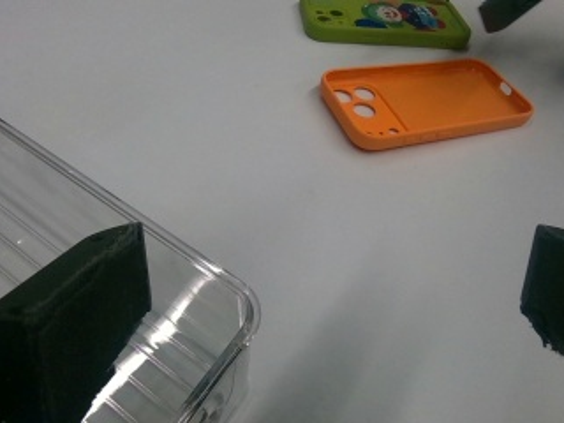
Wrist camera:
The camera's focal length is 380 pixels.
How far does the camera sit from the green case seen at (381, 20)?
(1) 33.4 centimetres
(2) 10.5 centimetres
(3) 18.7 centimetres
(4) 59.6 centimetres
(1)

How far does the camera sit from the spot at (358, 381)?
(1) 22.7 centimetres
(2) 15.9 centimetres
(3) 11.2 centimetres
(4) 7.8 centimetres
(2)

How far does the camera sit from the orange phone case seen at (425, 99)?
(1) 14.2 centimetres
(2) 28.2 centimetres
(2)

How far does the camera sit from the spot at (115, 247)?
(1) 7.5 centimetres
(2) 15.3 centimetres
(1)

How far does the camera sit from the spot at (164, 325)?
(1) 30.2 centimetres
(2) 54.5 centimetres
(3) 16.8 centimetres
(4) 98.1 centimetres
(3)

